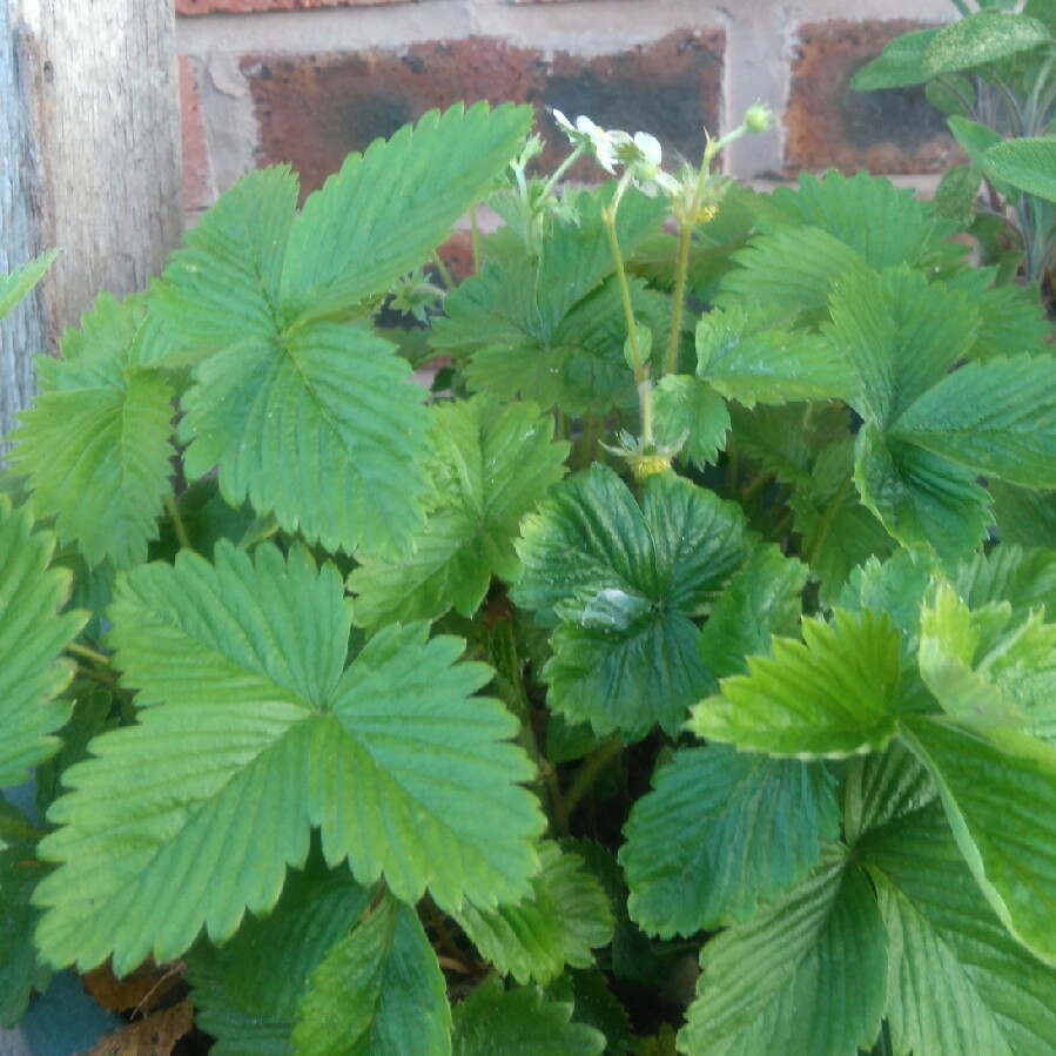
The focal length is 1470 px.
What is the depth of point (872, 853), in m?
0.385
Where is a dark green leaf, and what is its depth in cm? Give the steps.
Location: (724, 836)
Edge pixels: (630, 900), (829, 775)
Size in pixels = sqrt((829 - 630)^2 + (900 - 775)^2) = 235 px
Physical size ≈ 6.0 cm
Depth = focal length * physical size / size in pixels = 1470 * 6.0 / 235 = 37.5 cm
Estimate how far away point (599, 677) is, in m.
0.402
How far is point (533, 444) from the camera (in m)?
0.438
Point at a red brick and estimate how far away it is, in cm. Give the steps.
Location: (475, 72)
Edge pixels: (256, 107), (718, 82)
Size in pixels = sqrt((718 - 256)^2 + (107 - 82)^2) = 463 px
Physical size ≈ 23.0 cm
Depth = focal length * physical size / size in pixels = 1470 * 23.0 / 463 = 73.0 cm
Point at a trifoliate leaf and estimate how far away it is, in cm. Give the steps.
Location: (277, 762)
Edge pixels: (52, 808), (513, 720)
Size in pixels = sqrt((513 - 52)^2 + (808 - 720)^2) = 469 px
Physical size ≈ 11.7 cm
Depth = focal length * physical size / size in pixels = 1470 * 11.7 / 469 = 36.7 cm
